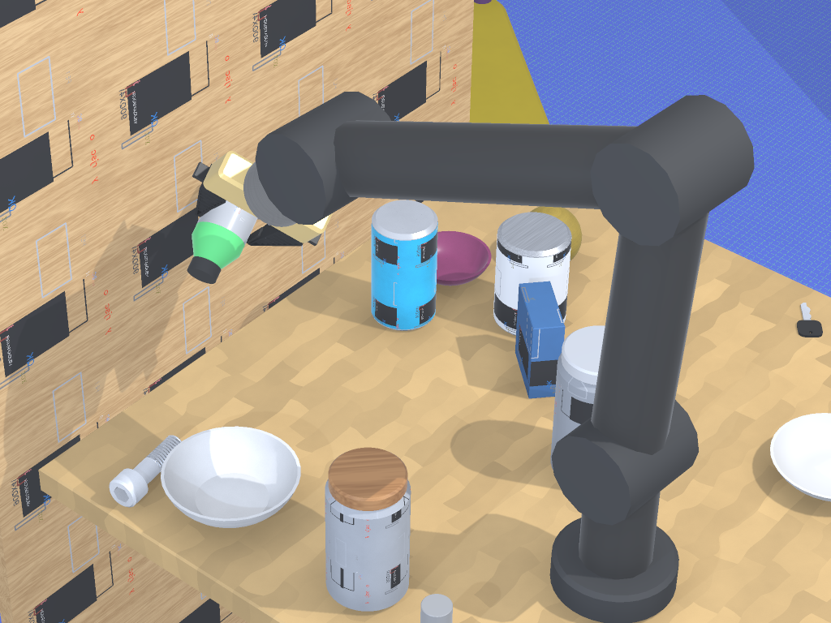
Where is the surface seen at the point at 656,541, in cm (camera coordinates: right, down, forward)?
(21.4, 20.4, 198.6)

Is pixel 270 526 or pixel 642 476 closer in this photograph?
pixel 642 476

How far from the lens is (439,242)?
236.6cm

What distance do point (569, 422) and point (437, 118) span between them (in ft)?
1.90

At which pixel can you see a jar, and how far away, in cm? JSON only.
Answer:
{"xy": [368, 529], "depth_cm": 189.2}

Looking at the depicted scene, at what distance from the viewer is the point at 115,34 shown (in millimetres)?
2020

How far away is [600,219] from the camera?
2.43 metres

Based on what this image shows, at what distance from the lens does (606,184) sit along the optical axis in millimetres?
1694

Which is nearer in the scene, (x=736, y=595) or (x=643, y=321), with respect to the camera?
(x=643, y=321)

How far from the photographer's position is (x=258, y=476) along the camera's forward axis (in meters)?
2.09

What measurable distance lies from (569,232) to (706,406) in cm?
22.0

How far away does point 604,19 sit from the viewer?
13.110 ft

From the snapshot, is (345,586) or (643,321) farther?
(345,586)

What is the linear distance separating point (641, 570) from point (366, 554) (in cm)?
24.4

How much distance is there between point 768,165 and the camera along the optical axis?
364.2 cm

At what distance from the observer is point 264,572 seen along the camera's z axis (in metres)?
2.00

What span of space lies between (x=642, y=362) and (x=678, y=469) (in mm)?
145

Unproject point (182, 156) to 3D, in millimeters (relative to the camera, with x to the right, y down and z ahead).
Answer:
(-226, -150, 2173)
